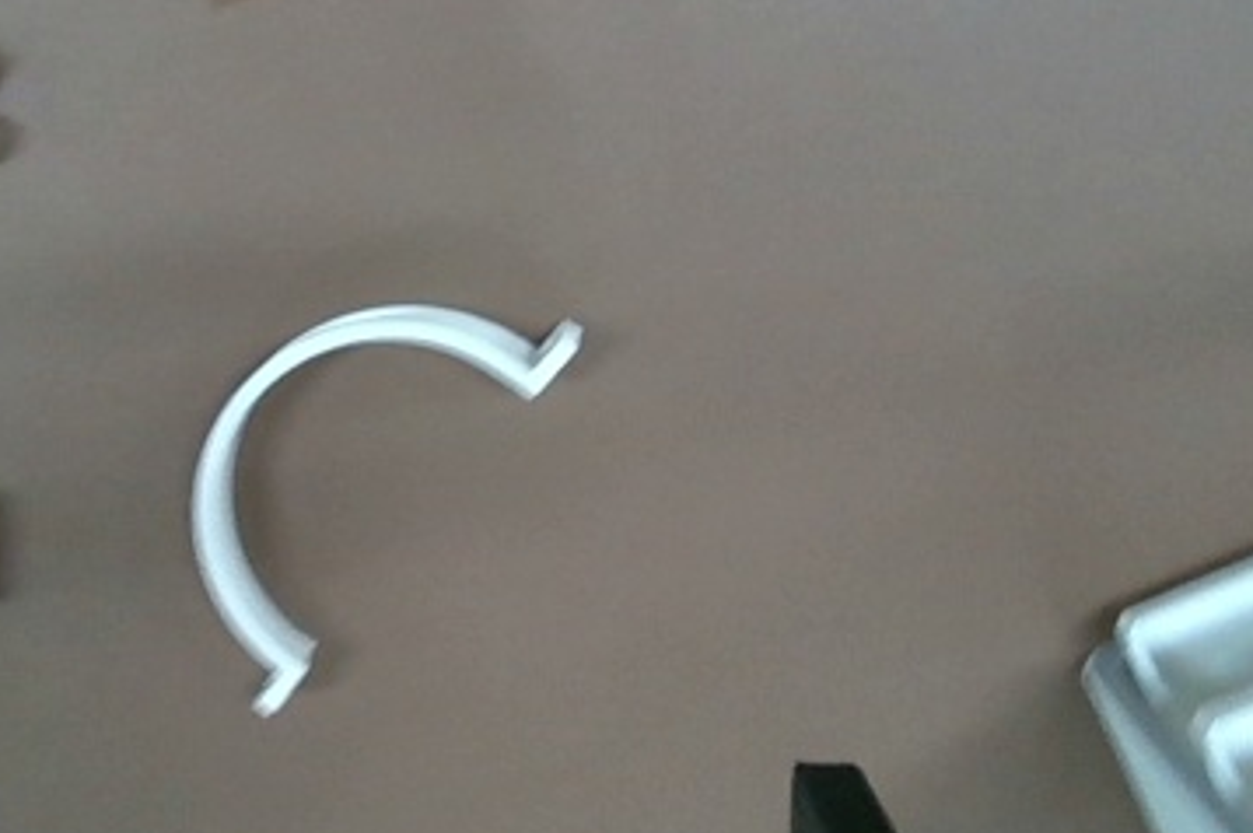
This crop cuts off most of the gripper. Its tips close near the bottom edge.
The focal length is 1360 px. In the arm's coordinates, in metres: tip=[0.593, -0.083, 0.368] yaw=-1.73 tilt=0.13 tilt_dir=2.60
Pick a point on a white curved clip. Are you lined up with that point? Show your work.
White curved clip: at (523, 365)
Going straight down, the gripper lands at: (502, 249)
Gap right in the picture ~ 0.008 m
Gap up in the picture ~ -0.042 m
Picture right, in the arm's axes = (cos(yaw), sin(yaw)) = (cos(-1.73), sin(-1.73)) = (-0.159, -0.987)
Picture up, in the arm's axes = (-sin(yaw), cos(yaw)) = (0.987, -0.159)
Move = gap right * picture right + gap up * picture up = 0.008 * (-0.159, -0.987) + (-0.042) * (0.987, -0.159) = (-0.043, -0.001) m
New position = tip + move = (0.593, -0.083) + (-0.043, -0.001) = (0.550, -0.084) m
Length of the move = sqrt((-0.043)**2 + (-0.001)**2) = 0.043 m
Lined up (within 0.02 m)? 0.043 >= 0.02, so no
